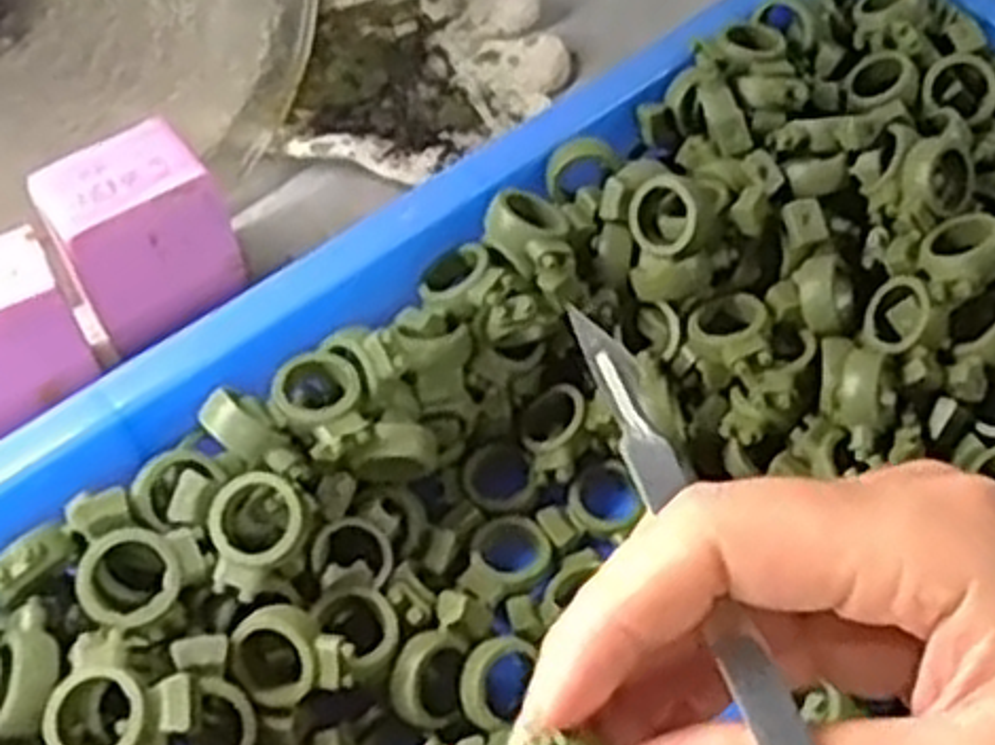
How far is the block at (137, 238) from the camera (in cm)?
47.2
